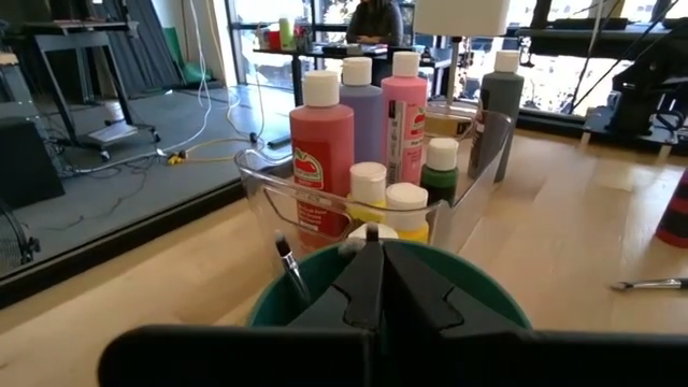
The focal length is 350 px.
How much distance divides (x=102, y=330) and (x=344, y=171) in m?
0.215

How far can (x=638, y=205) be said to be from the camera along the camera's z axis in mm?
407

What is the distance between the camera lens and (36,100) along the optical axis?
3.153 meters

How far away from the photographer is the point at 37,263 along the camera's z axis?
0.298m

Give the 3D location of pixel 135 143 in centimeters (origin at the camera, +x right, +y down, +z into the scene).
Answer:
(-182.7, -46.2, 298.8)

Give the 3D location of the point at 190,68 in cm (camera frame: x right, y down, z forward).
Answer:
(-213.2, -175.4, 471.4)

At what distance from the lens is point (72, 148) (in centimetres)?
281.3

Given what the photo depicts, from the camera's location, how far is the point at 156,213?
0.367 m

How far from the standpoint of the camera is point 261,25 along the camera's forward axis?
436.9cm

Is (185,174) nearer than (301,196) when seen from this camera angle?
No

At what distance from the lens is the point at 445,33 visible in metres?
0.566

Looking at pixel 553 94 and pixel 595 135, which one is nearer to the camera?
pixel 595 135

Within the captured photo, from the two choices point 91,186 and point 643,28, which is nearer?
point 643,28

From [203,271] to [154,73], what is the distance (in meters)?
4.904

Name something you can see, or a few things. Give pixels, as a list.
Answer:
- brush (289, 263)

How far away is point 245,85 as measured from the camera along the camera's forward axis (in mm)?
4791

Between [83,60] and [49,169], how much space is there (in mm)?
2131

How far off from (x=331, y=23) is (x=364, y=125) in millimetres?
3976
